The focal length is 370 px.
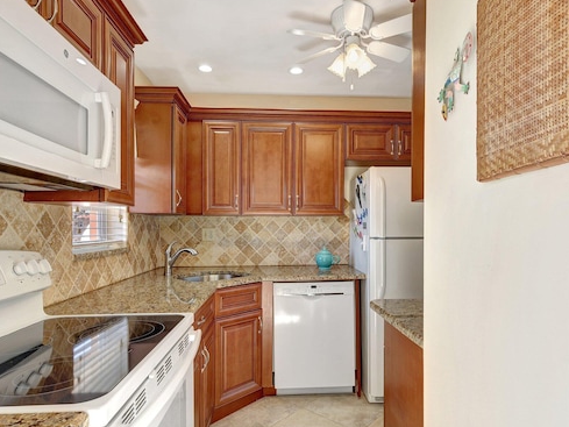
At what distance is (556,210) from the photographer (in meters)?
0.59

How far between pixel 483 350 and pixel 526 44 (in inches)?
24.8

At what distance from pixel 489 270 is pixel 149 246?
2666 mm

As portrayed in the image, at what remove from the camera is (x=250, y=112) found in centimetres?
300

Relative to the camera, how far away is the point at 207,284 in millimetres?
2312

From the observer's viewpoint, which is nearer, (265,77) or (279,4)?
(279,4)

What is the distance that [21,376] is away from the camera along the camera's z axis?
3.10 feet

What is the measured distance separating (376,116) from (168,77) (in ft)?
5.61

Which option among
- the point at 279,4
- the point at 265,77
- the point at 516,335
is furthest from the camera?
the point at 265,77

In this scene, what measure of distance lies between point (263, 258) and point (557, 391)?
2795 mm

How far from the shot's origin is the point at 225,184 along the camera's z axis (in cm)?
303

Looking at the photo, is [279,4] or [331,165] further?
[331,165]

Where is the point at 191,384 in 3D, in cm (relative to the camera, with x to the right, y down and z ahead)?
(-39, 73, 156)

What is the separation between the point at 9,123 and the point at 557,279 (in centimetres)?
111

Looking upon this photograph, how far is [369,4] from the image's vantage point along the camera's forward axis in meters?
1.97

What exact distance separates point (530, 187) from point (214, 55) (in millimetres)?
2352

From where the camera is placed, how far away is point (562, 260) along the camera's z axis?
1.87ft

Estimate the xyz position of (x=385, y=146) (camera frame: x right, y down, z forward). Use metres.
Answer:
(0.86, -0.57, 3.10)

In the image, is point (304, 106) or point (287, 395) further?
point (304, 106)

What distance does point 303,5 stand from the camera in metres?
1.96

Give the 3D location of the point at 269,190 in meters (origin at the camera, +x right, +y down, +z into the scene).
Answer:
(-0.12, -0.19, 3.05)

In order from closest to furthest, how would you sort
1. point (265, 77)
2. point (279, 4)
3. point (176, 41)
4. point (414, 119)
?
point (414, 119)
point (279, 4)
point (176, 41)
point (265, 77)

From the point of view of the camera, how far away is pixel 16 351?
113 cm
